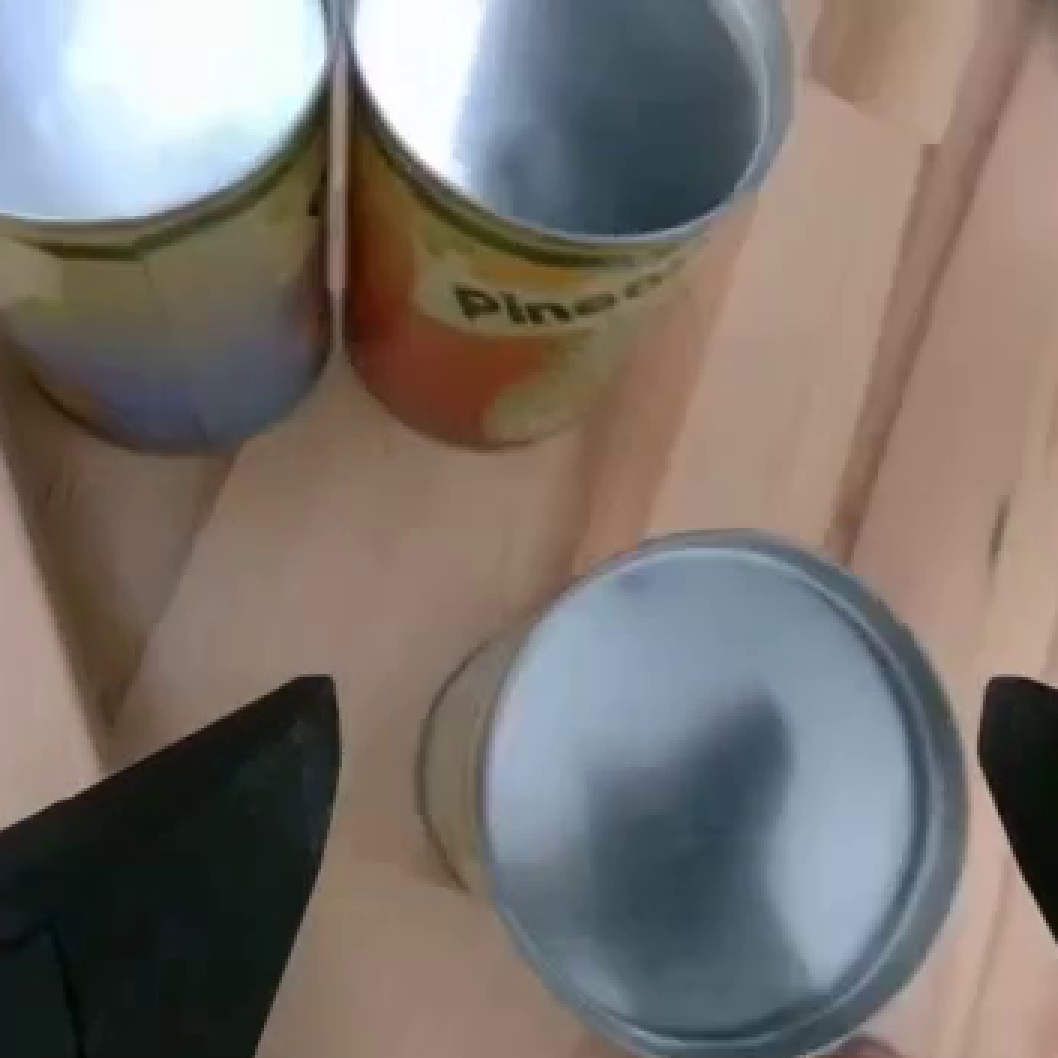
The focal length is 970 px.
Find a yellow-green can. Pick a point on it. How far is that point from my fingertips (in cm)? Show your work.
Where the fingertips would meet: pixel (683, 711), depth ~ 10.9 cm
Yellow-green can: pixel (714, 795), depth ~ 12.2 cm
Ahead = object depth - fingertip depth = 12.2 - 10.9 = 1.3 cm
Right of the fingertips ~ 0.5 cm
Down from the fingertips ~ 1.3 cm
Total distance = sqrt(ahead**2 + right**2 + down**2) = sqrt(1.3**2 + 0.5**2 + 1.3**2) = 1.9 cm
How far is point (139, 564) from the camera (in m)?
0.20
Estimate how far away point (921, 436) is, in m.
0.26
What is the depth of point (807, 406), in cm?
25.3
